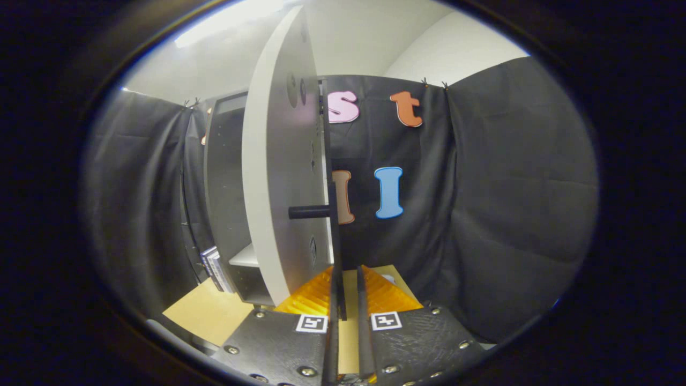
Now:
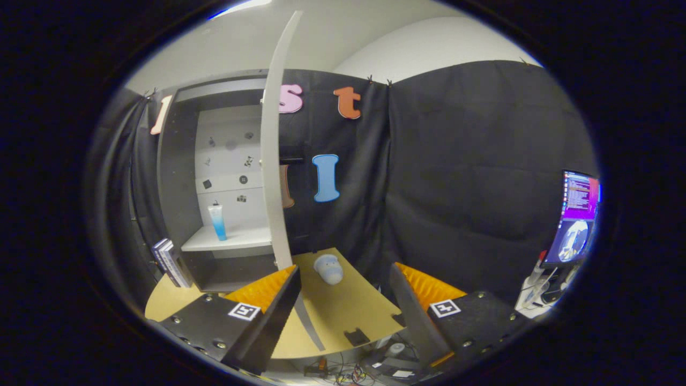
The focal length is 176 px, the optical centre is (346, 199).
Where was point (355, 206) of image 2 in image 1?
[419, 223]
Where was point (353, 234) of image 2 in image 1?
[415, 251]
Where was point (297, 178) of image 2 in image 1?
[358, 192]
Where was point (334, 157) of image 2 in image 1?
[398, 170]
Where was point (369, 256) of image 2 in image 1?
[427, 274]
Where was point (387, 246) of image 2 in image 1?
[447, 265]
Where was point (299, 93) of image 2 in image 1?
[353, 100]
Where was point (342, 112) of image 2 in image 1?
[402, 119]
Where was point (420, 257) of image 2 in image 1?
[479, 280]
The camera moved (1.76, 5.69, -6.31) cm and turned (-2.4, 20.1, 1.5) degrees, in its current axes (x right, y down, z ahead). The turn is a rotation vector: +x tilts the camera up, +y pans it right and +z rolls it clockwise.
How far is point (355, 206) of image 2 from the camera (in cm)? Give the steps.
Match in image 1: (419, 223)
Lens distortion: small
With the camera's turn undone = (419, 223) rotated by (2.4, -20.1, -1.5) degrees = (354, 213)
Disparity in y = 213 - 206 = 7 px, too small to triangulate
Depth by eye ≈ 110.0 cm
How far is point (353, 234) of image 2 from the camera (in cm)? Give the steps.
Match in image 1: (415, 251)
Lens distortion: too large to triangulate
Depth by eye ≈ 113.3 cm
